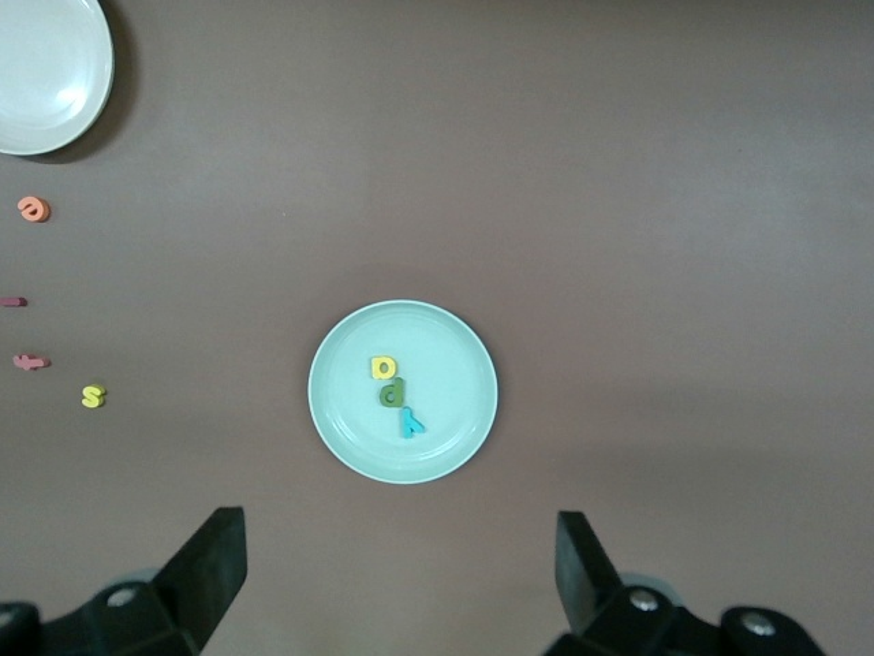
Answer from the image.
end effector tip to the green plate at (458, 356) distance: 403 mm
